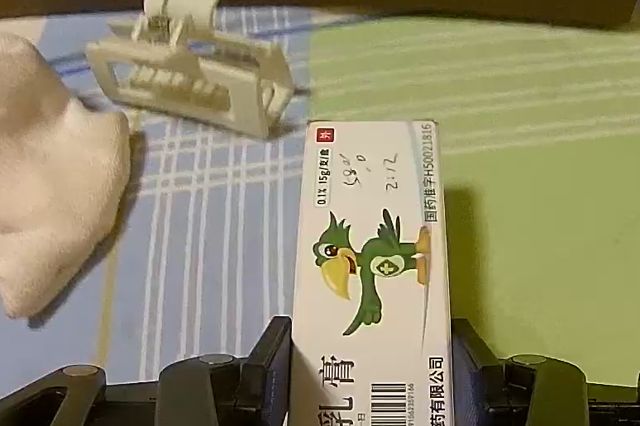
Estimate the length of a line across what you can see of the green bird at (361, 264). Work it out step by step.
Real span: about 2.6 cm
Edges: (323, 280), (428, 238)
Apparent span = sqrt((428 - 323)^2 + (280 - 238)^2) = 113 px
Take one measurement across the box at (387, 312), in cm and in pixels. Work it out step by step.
Real span: about 3.5 cm
Edges: (293, 312), (449, 312)
Apparent span = 449 - 293 = 156 px
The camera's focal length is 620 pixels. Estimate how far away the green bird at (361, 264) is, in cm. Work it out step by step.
Depth = focal length * real span / apparent span = 620 * 2.6 / 113 = 14.3 cm
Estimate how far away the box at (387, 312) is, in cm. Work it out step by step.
Depth = focal length * real span / apparent span = 620 * 3.5 / 156 = 13.9 cm
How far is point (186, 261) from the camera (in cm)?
21.3
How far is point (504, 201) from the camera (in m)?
0.211
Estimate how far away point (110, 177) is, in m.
0.217
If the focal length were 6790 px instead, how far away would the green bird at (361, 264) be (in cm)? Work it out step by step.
Depth = focal length * real span / apparent span = 6790 * 2.6 / 113 = 156.2 cm
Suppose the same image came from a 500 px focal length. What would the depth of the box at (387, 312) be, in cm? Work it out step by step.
Depth = focal length * real span / apparent span = 500 * 3.5 / 156 = 11.2 cm
